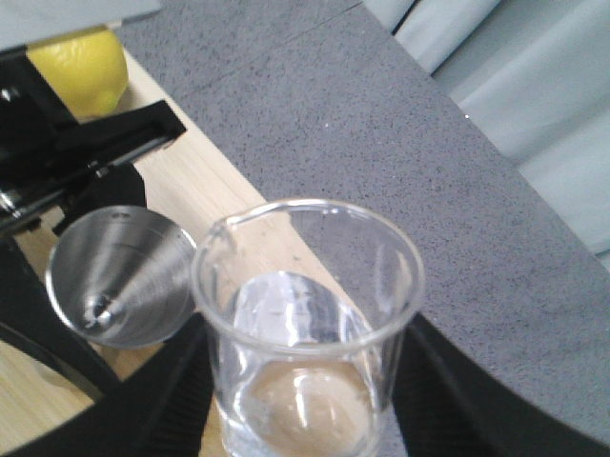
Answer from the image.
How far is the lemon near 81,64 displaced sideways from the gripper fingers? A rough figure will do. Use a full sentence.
To be in line with the lemon near 81,64, the fingertips should slide 5 in to the left.

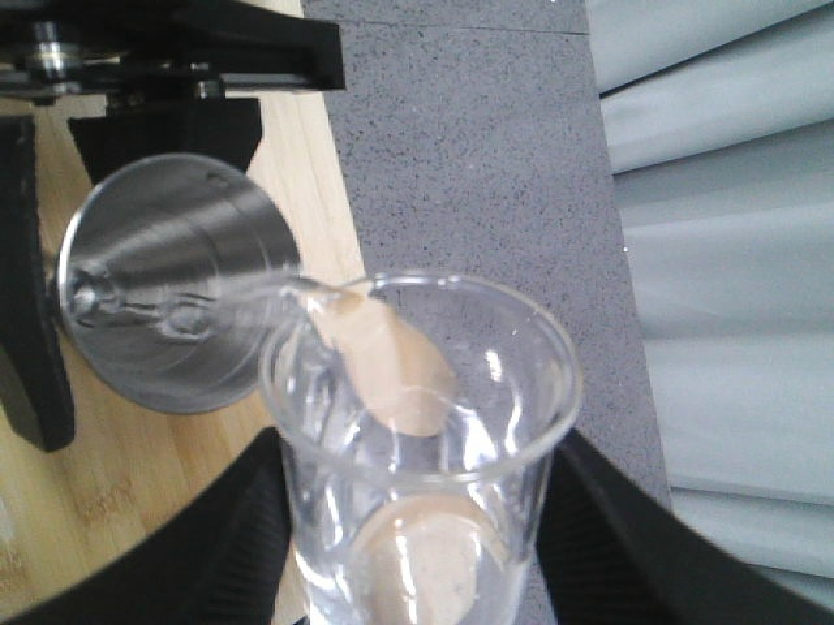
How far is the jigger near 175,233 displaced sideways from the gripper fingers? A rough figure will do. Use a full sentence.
To be in line with the jigger near 175,233, the fingertips should slide 2 in to the left.

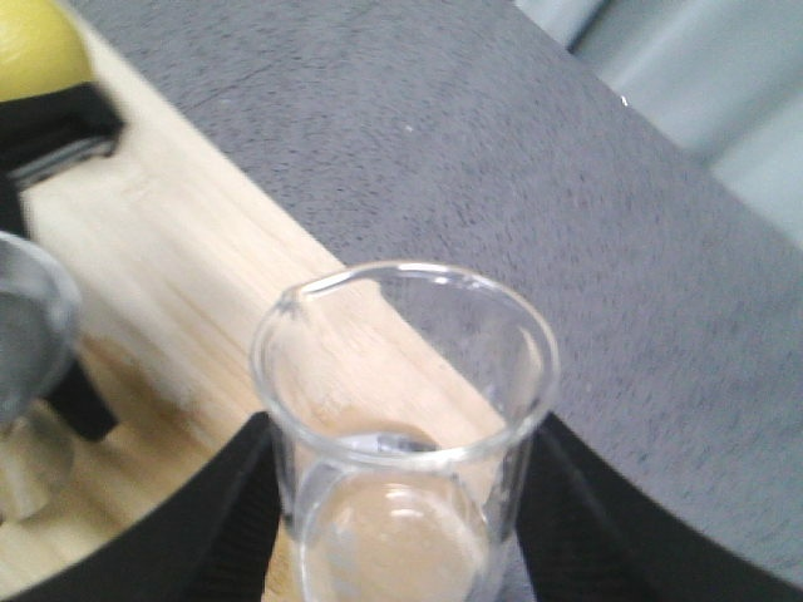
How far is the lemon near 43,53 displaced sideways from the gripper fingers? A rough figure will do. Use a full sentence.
To be in line with the lemon near 43,53, the fingertips should slide 6 in to the left.

